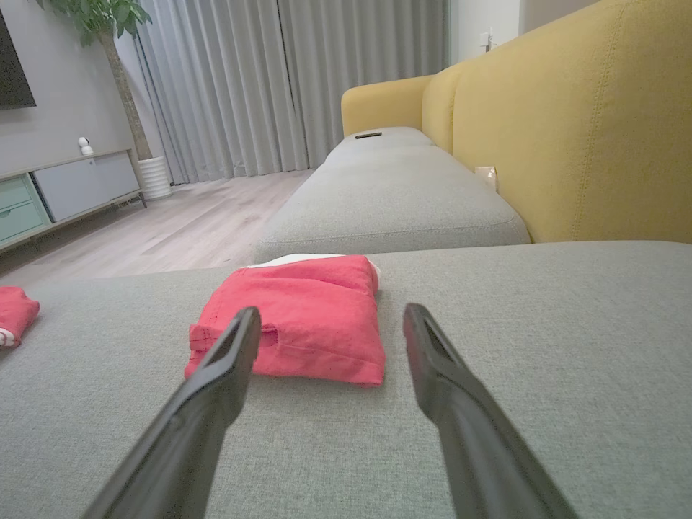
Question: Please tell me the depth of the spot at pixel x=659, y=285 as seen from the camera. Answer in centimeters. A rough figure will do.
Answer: Approximately 34 centimeters

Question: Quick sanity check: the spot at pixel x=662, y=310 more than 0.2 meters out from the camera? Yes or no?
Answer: Yes

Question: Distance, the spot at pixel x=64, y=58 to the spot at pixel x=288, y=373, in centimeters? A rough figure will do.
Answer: Approximately 375 centimeters

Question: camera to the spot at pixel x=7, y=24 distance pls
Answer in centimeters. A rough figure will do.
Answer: Approximately 227 centimeters

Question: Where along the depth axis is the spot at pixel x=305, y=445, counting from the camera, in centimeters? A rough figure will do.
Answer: Approximately 21 centimeters

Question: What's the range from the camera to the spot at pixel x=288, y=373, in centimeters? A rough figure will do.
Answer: Approximately 23 centimeters

